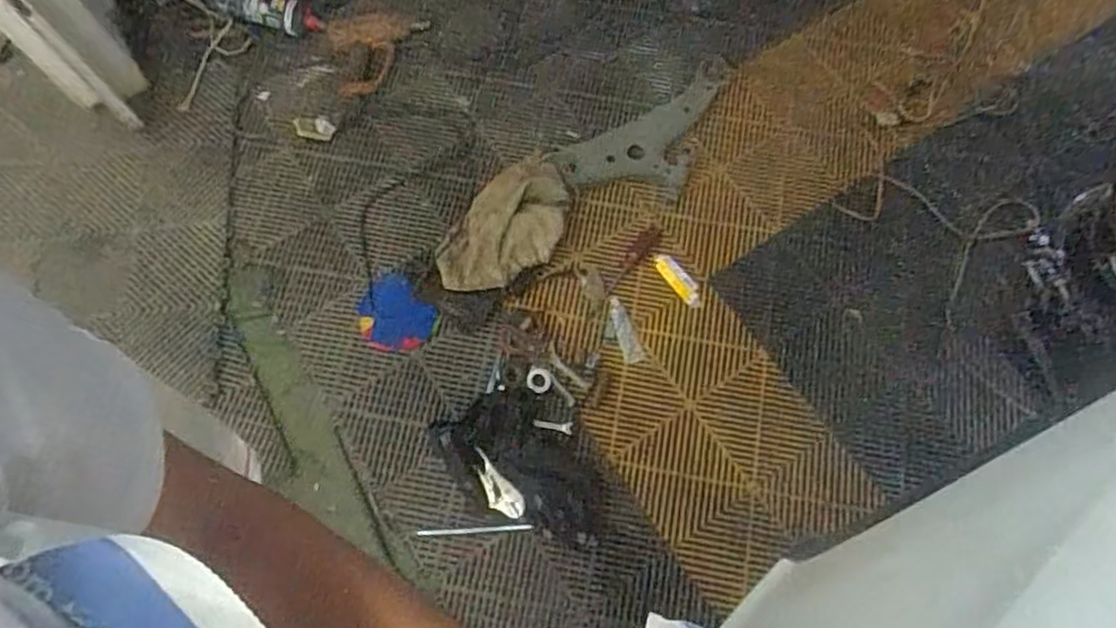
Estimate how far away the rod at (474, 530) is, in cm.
132.6
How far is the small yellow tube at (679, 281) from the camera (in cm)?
151.6
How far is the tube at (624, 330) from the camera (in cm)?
147.0
